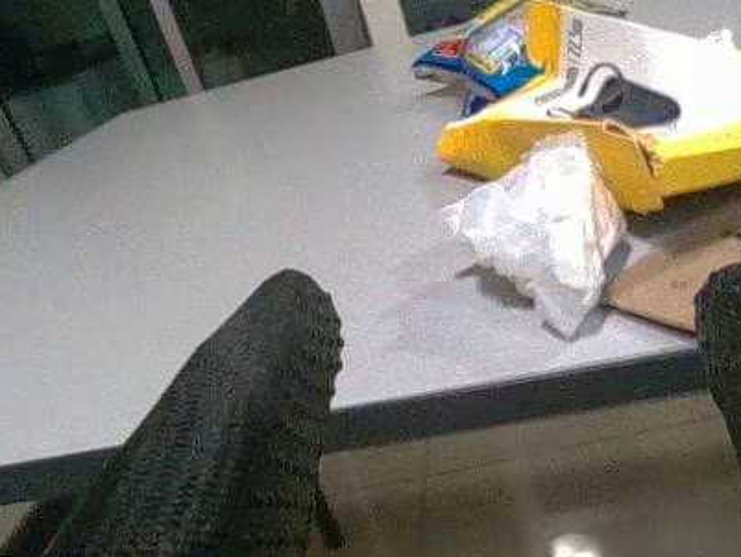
> Can I get the width of the crumpled white wrapper? Measure in millimetres.
46 mm
> Depth to the crumpled white wrapper, please. Measure in millimetres.
251 mm
